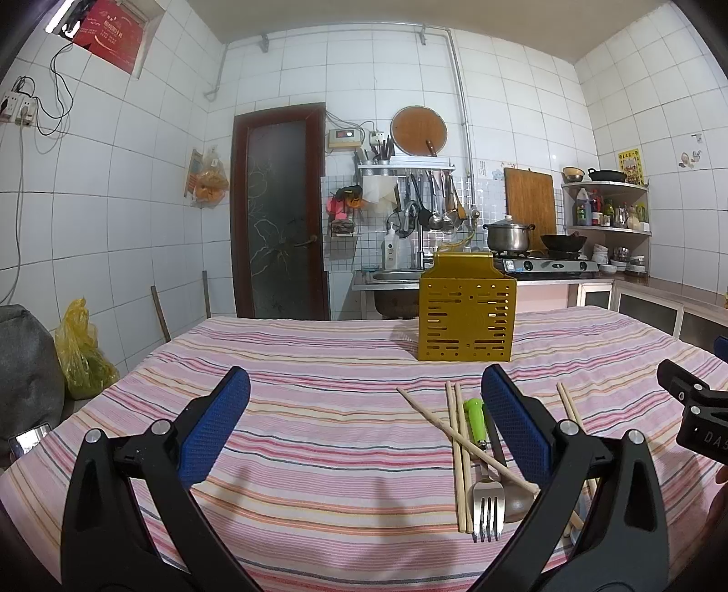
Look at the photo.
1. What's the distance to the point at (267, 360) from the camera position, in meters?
0.42 m.
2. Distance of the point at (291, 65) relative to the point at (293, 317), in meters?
1.85 m.
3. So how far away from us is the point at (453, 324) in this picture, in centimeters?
41 cm.
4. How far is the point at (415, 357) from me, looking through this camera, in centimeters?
45 cm.
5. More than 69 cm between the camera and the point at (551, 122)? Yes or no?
Yes.
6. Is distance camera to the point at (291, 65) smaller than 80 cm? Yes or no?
No.
